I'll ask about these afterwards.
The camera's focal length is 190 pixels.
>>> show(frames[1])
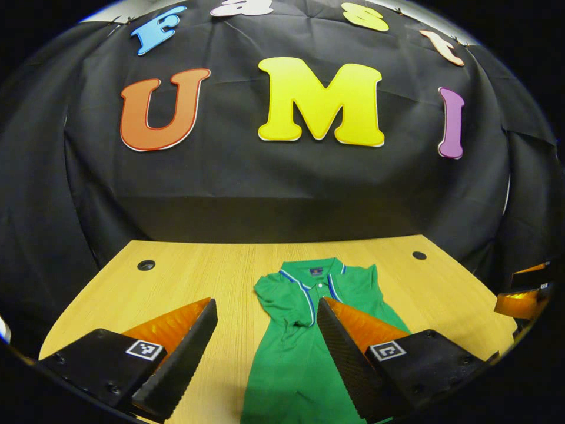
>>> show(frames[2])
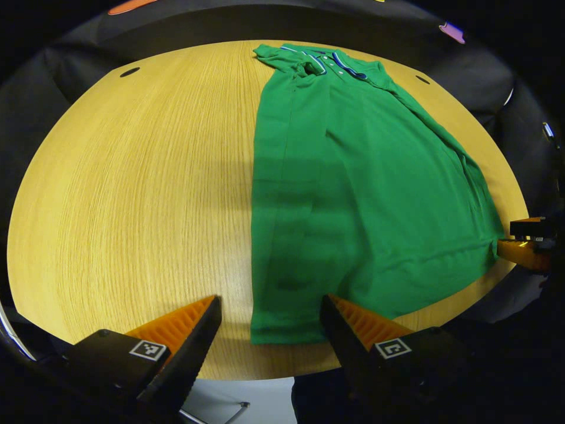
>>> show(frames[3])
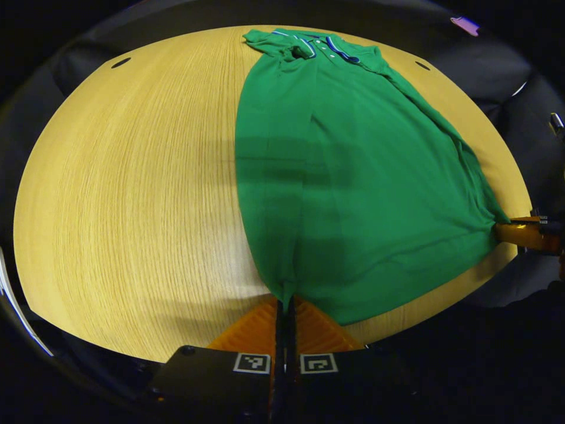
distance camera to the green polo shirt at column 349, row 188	15.6 cm
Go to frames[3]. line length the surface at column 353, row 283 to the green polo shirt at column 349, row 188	9.1 cm
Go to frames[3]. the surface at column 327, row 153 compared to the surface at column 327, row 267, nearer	the surface at column 327, row 267
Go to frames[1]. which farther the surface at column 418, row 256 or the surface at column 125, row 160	the surface at column 418, row 256
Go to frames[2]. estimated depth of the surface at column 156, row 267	12.1 cm
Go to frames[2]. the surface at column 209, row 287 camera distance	12.3 cm
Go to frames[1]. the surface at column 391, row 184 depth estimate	47.6 cm
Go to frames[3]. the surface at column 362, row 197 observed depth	15.5 cm
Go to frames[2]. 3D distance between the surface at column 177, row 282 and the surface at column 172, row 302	2.1 cm
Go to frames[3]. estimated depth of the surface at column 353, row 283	13.8 cm
